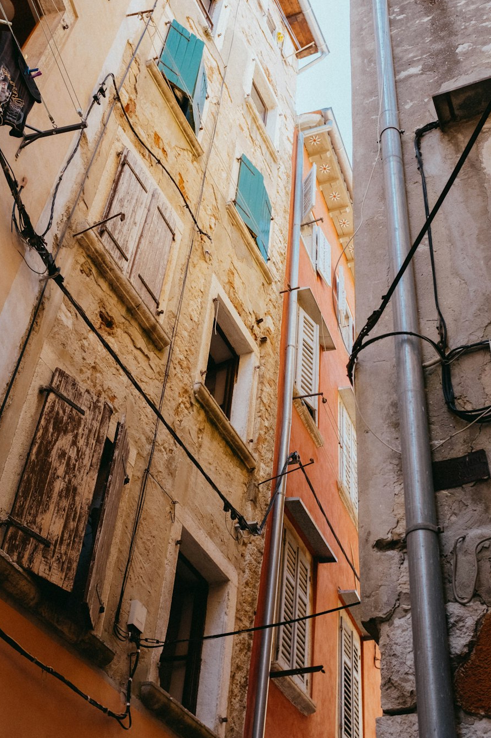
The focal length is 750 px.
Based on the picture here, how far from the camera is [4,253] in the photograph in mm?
5778

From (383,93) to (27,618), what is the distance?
492 centimetres

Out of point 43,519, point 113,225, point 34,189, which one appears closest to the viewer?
point 43,519

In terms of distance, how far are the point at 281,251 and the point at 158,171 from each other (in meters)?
4.30

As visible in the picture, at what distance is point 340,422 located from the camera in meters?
14.2

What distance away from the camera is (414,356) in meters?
4.44

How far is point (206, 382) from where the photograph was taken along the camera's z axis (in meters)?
10.1

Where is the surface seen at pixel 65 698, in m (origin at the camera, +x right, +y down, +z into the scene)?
(-1.26, 2.30, 5.25)

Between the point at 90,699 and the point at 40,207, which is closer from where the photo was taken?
the point at 90,699

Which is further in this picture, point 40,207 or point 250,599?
point 250,599

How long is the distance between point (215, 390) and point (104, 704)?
4.99 m

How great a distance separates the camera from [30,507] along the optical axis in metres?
5.27

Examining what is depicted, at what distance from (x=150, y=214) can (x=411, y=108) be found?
3.25 meters

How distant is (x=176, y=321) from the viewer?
8315 millimetres

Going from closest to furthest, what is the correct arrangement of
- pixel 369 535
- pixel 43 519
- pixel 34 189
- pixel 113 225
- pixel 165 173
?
pixel 369 535
pixel 43 519
pixel 34 189
pixel 113 225
pixel 165 173

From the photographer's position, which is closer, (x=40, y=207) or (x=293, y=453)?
(x=40, y=207)

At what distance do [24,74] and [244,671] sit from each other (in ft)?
19.9

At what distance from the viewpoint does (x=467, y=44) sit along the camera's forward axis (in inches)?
251

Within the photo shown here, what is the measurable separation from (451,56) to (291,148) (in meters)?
9.13

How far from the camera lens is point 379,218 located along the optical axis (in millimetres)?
5588

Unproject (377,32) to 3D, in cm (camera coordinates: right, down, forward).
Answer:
(119, -304, 676)

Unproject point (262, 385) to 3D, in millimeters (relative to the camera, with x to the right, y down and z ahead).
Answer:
(228, 228, 10240)

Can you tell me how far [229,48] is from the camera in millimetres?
12895
